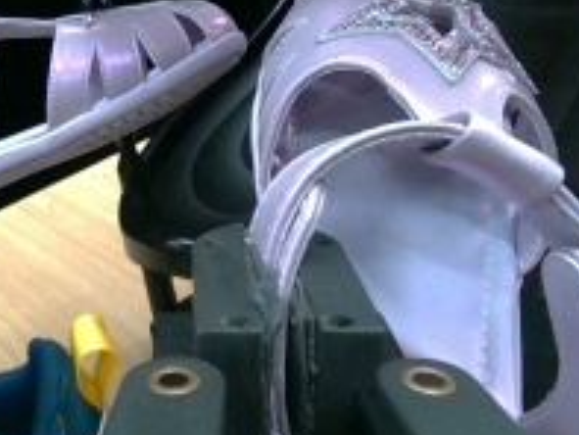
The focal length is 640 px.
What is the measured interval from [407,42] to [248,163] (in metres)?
0.208

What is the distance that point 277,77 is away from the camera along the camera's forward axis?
149 mm

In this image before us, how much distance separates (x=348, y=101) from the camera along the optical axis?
0.138 meters

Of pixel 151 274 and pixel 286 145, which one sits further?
pixel 151 274

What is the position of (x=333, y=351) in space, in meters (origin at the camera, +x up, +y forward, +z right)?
(-0.016, 0.079, 0.005)

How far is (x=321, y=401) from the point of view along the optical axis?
8.0cm

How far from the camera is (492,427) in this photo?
0.066m

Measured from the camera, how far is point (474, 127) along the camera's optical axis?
95mm

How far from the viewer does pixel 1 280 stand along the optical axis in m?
0.456

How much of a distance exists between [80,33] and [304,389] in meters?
0.193

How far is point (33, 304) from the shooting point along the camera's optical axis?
1.412 feet

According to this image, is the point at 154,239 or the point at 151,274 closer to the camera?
the point at 154,239

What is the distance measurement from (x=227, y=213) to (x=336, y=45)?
0.600 feet

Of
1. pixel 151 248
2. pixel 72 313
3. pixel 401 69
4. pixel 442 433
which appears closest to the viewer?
pixel 442 433

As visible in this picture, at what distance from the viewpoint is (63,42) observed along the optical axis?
0.757ft

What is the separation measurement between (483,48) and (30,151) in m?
0.173

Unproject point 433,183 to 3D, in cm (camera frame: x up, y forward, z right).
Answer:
(0.7, 14.1, 3.0)

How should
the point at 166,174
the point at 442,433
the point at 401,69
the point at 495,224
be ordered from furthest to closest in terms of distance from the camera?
the point at 166,174
the point at 495,224
the point at 401,69
the point at 442,433

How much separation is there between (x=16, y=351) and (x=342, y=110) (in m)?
0.329

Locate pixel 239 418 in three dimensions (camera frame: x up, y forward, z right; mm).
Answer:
(-25, 77, -6)

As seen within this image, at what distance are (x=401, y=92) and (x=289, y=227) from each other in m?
0.030

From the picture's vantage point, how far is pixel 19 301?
434mm

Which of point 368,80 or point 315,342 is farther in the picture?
point 368,80
